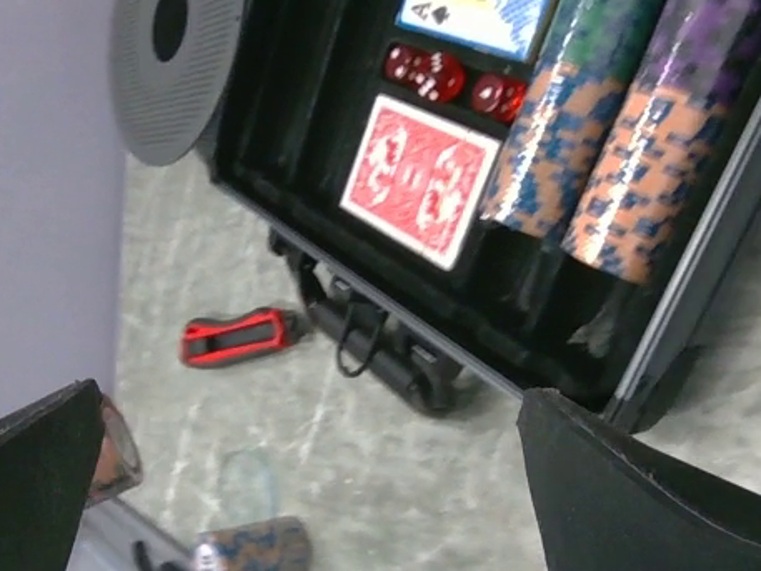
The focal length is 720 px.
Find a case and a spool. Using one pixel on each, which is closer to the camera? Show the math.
Case: pixel (423, 323), depth ≈ 33.3 cm
Spool: pixel (257, 553), depth ≈ 45.5 cm
Compare the depths: 33.3 < 45.5
Closer to the camera: case
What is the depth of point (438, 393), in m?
0.357
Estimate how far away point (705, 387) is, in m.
0.286
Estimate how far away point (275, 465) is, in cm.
51.1
